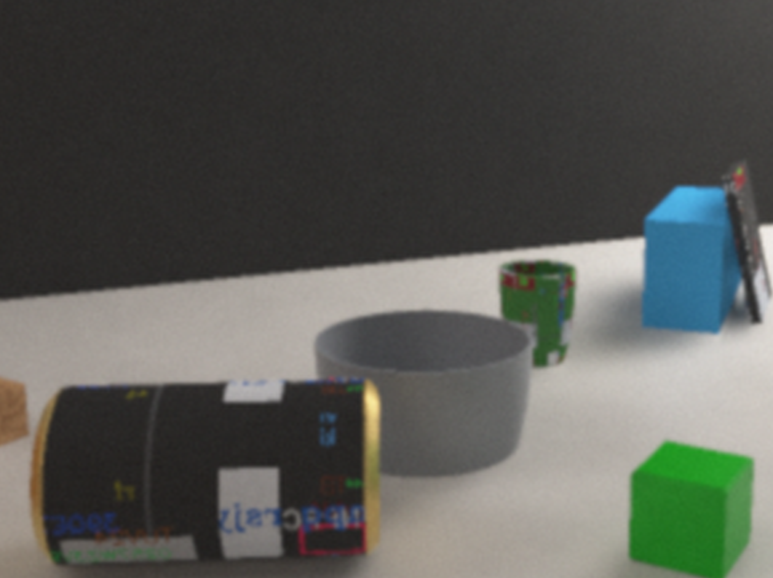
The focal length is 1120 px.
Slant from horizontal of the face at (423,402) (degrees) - 87 degrees
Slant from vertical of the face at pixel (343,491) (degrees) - 8 degrees
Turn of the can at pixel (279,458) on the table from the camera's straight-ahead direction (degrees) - 89 degrees
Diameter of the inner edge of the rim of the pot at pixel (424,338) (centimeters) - 10.1cm
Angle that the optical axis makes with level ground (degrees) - 14 degrees
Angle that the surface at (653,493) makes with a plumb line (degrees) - 1 degree
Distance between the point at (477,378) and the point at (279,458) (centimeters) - 12.0cm
